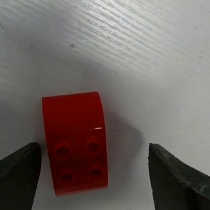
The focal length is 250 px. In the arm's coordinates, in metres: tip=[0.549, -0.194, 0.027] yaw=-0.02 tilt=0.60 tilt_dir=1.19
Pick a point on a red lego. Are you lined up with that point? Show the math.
Red lego: pixel (75, 143)
Where the gripper would land if lowered straight down: (93, 148)
Gap right in the picture ≈ -0.012 m
Gap up in the picture ≈ 0.010 m
Picture right, in the arm's axes = (cos(yaw), sin(yaw)) = (cos(-0.02), sin(-0.02)) = (1.000, -0.020)
Picture up, in the arm's axes = (-sin(yaw), cos(yaw)) = (0.020, 1.000)
Move = gap right × picture right + gap up × picture up = -0.012 × (1.000, -0.020) + 0.010 × (0.020, 1.000) = (-0.012, 0.010) m
New position = tip + move = (0.549, -0.194) + (-0.012, 0.010) = (0.537, -0.184) m
Distance to move = √((-0.012)² + 0.010²) = 0.016 m
Lined up (within 0.02 m)? 0.016 < 0.02, so yes
